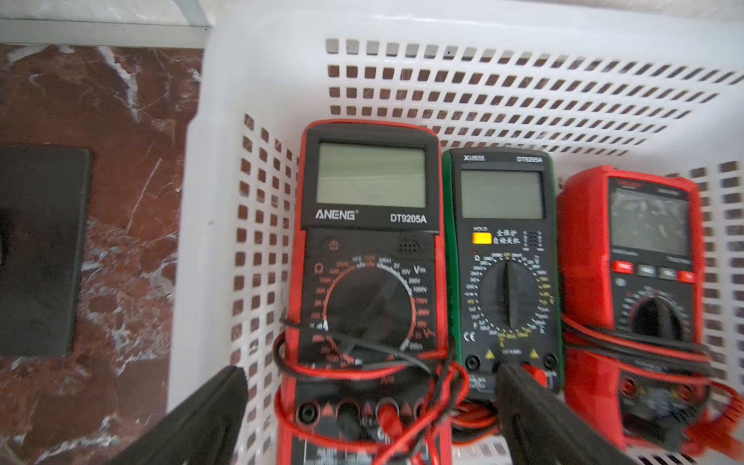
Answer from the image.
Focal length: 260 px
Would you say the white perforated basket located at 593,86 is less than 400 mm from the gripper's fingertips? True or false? true
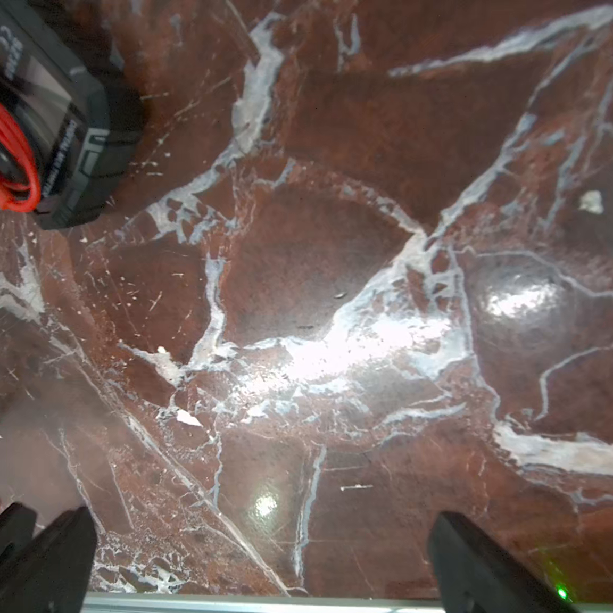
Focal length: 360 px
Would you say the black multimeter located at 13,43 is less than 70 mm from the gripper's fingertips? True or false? false
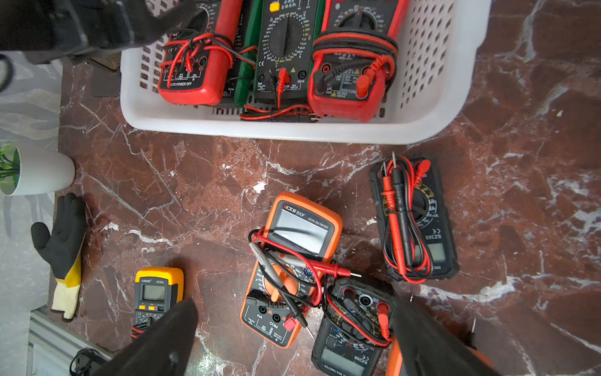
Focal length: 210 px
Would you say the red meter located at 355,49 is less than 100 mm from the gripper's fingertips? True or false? false
